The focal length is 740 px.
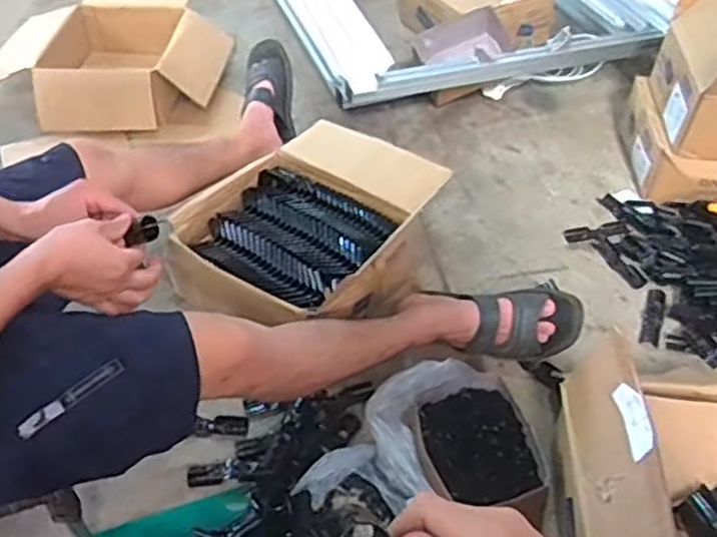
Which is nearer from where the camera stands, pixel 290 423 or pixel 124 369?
pixel 124 369

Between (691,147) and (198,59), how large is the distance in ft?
3.505

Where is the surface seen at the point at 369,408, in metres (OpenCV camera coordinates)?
(0.015, 0.200, 1.054)

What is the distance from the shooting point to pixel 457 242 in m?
1.383

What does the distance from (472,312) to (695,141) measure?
1.961 ft

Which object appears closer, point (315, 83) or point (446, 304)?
point (446, 304)

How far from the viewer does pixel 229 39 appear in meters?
1.798

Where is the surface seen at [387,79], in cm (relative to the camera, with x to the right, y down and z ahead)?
(5.8, -38.1, 148.7)

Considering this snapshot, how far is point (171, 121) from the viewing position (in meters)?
1.624

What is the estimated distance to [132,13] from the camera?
5.904 feet

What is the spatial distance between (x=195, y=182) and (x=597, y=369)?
0.794 meters

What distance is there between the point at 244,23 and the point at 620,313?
1158mm

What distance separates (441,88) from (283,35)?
1.555 ft

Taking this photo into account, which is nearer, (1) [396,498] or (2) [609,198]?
(1) [396,498]

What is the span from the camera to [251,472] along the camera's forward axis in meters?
1.018

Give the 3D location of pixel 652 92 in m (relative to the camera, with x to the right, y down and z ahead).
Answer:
(0.594, -0.355, 1.489)

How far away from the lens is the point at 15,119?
166.3 cm

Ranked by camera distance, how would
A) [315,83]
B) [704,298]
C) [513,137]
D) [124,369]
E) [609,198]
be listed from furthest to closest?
[315,83], [513,137], [609,198], [704,298], [124,369]

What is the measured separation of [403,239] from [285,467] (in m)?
0.409

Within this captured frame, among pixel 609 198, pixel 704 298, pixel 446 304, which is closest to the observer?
pixel 446 304

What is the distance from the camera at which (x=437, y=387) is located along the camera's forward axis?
1.038 m

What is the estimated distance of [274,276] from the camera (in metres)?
1.184

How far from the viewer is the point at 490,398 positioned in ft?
3.456
